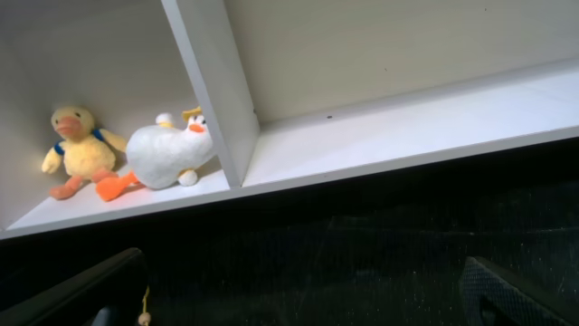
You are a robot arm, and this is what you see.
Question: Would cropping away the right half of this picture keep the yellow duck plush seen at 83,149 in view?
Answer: yes

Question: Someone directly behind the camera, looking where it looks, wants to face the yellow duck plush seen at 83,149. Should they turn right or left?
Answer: left

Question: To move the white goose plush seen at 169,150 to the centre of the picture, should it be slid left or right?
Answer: right

